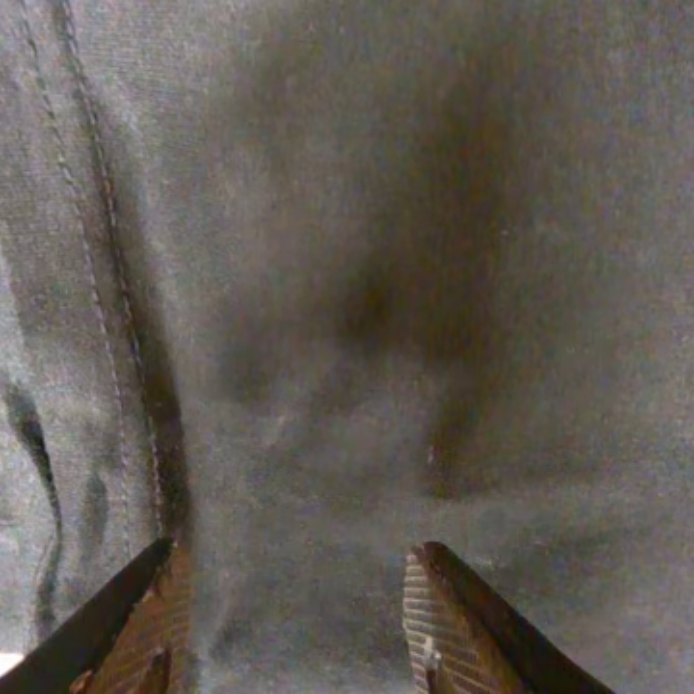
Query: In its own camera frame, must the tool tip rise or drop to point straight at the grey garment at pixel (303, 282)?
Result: up
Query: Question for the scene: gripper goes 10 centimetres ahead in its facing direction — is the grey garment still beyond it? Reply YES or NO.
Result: NO
